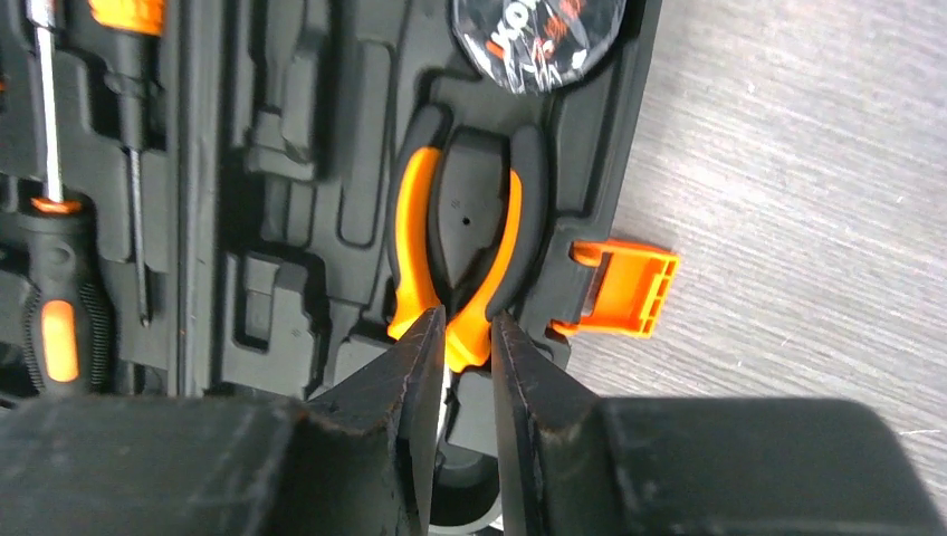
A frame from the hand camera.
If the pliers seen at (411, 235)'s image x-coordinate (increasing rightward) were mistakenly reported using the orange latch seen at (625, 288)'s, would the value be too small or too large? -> too large
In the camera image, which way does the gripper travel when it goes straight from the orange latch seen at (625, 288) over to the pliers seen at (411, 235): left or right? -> left
